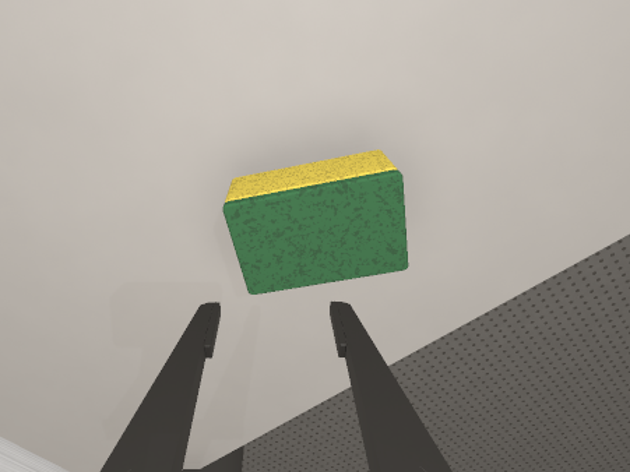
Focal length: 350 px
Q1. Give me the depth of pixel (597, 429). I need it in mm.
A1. 1903 millimeters

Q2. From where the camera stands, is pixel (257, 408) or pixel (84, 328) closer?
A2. pixel (84, 328)

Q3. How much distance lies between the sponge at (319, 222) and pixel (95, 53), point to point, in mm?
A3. 145 millimeters

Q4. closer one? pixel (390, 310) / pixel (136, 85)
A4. pixel (136, 85)

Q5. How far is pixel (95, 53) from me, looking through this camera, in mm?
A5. 163 millimeters

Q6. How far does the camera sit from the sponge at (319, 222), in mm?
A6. 181 millimeters

